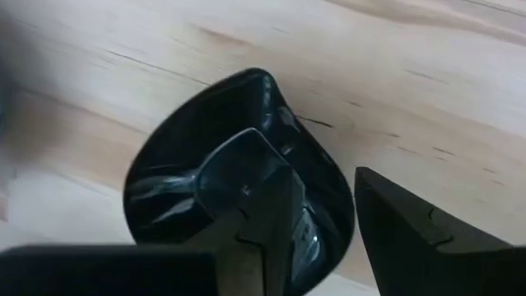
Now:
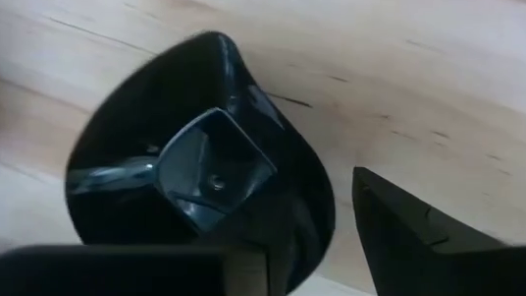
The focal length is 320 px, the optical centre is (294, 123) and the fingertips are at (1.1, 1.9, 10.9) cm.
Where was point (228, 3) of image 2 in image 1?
[261, 39]
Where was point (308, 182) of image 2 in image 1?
[330, 191]
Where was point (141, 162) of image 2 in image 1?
[187, 174]
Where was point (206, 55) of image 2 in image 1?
[246, 86]
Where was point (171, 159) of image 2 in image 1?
[210, 171]
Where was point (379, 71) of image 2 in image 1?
[389, 97]
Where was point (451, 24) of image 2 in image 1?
[451, 59]
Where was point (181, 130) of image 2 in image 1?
[219, 146]
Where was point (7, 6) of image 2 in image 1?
[69, 40]
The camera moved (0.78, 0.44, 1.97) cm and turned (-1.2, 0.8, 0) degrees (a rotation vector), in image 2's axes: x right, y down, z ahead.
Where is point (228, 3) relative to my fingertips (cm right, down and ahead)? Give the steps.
In image 1: (261, 39)
Lens distortion: small
Corrected for the turn = (261, 39) rotated by (1.2, -0.8, 0) degrees = (256, 32)
Disparity in y = 32 - 3 = 29 px
Pixels from centre = 32 - 123 = -91 px
Depth = (focal length * move down - pixels from centre * move ahead) / disparity = (320 * 0.44 - (-91) * 1.97) / 29 = (140.8 - (-179.27)) / 29 = 320.07 / 29 = 11.0 cm
Right of the camera = (x - centre x) * depth / focal length = (228 - 294) * 11.0 / 320 = -2.3 cm
Down from the camera = (y - centre y) * depth / focal length = (3 - 123) * 11.0 / 320 = -4.1 cm
Offset = (right, down, depth) - fingertips = (-2.3, -4.1, 11.0) - (1.1, 1.9, 10.9) = (-3.4, -6.0, 0.1) cm
Between the fingers? no
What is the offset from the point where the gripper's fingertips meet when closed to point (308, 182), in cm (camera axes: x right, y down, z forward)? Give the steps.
In image 1: (330, 191)
Lens distortion: small
Corrected for the turn = (330, 191) rotated by (1.2, -0.8, 0) degrees = (325, 184)
Disparity in x = 325 - 308 = 17 px
Pixels from centre = 325 - 294 = 31 px
Depth = (focal length * move right - pixels from centre * move ahead) / disparity = (320 * 0.78 - 31 * 1.97) / 17 = (249.6 - 61.07) / 17 = 188.53 / 17 = 11.1 cm
Right of the camera = (x - centre x) * depth / focal length = (308 - 294) * 11.1 / 320 = 0.5 cm
Down from the camera = (y - centre y) * depth / focal length = (182 - 123) * 11.1 / 320 = 2.0 cm
Offset = (right, down, depth) - fingertips = (0.5, 2.0, 11.1) - (1.1, 1.9, 10.9) = (-0.6, 0.1, 0.2) cm
Between the fingers? yes
